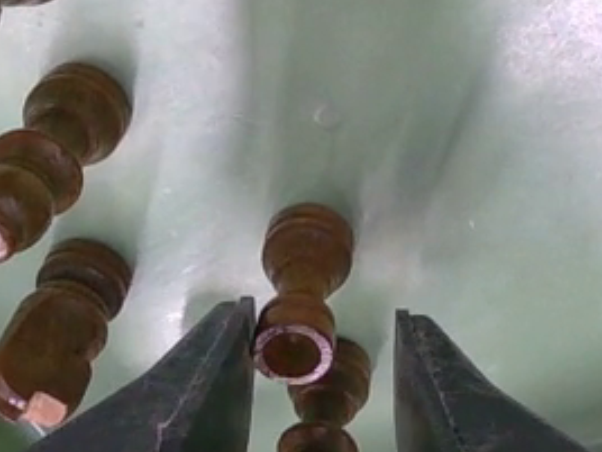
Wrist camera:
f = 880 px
- What's the distance to pixel 515,194 from the camera position? Use centimeters. Reply in plain English.
- Its depth is about 15.4 centimeters.
- Depth of pixel 344,86 from the viewer? Use centimeters. Reply in plain English.
- 14.6 centimeters from the camera.
- distance from pixel 544,309 to pixel 448,199? Use centimeters. Reply in plain English.
- Roughly 3.1 centimeters in a straight line.
- Please report the distance between the lens and pixel 544,309. Use centimeters. Reply in plain English.
- 16.6 centimeters from the camera.
